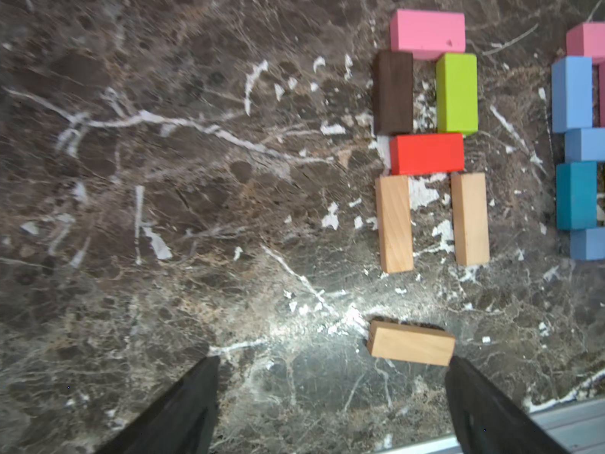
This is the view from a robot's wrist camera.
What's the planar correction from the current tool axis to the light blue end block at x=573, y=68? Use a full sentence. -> Aligning the claw with the light blue end block at x=573, y=68 in the end effector's frame takes 22.1 centimeters to the right and 10.4 centimeters up.
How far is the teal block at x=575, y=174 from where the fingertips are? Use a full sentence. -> From the end effector fingertips to the teal block at x=575, y=174 it is 28.6 centimeters.
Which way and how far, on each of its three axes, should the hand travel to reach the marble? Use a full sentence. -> The hand-frame displacement from the fingertips to the marble is 11.7 centimeters to the left, 4.6 centimeters up and 13.6 centimeters forward.
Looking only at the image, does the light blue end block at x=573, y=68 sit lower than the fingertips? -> No.
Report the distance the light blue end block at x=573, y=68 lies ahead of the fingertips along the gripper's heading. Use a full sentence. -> The gripper's remaining advance to be level with the light blue end block at x=573, y=68 is 20.8 centimeters.
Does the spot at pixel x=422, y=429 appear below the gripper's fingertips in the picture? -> Yes.
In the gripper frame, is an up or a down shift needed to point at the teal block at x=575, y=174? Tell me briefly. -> The gripper should go up.
